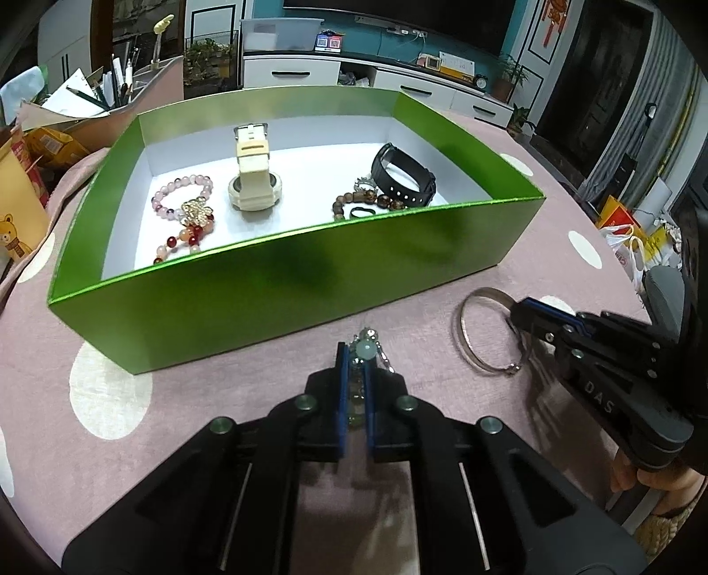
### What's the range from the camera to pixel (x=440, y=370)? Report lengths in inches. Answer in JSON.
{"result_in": 5.6}

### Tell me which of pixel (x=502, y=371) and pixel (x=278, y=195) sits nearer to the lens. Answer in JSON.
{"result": "pixel (x=502, y=371)"}

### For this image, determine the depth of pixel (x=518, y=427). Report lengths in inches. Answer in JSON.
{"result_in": 4.9}

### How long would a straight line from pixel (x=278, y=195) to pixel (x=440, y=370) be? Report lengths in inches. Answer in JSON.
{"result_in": 6.6}

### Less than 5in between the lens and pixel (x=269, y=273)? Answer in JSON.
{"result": true}

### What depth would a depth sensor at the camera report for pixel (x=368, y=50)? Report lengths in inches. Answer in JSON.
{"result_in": 56.6}

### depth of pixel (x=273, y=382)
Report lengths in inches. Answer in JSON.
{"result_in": 4.9}

